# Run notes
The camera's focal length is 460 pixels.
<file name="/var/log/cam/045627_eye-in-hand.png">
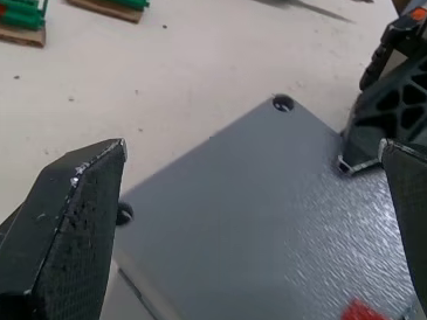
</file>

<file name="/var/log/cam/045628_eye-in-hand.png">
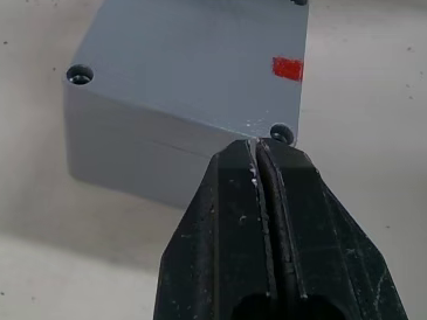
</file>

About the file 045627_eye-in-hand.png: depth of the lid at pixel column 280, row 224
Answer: 12.7 centimeters
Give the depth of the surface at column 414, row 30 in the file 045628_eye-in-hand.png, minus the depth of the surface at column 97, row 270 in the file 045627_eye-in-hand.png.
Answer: 19.7 centimeters
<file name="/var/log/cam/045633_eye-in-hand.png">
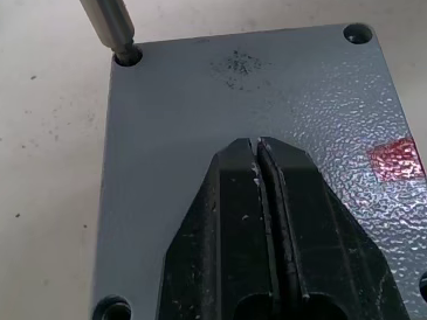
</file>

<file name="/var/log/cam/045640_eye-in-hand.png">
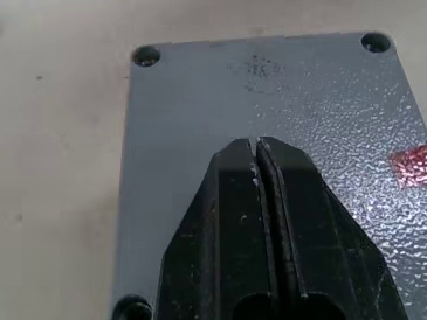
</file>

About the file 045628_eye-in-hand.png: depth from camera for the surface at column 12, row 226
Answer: 16.0 centimeters
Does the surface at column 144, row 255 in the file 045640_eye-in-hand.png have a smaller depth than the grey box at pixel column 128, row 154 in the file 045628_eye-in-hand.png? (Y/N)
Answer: Y
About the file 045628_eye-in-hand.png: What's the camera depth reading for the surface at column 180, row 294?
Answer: 6.4 centimeters
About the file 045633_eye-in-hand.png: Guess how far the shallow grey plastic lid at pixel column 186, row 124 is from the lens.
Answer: 10.9 centimeters
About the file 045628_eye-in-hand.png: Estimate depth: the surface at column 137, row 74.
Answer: 13.8 centimeters
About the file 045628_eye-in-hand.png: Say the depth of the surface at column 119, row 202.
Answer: 17.3 centimeters
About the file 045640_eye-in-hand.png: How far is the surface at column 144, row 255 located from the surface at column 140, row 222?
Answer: 0.8 centimeters
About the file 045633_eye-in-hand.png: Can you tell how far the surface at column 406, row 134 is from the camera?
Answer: 10.5 centimeters
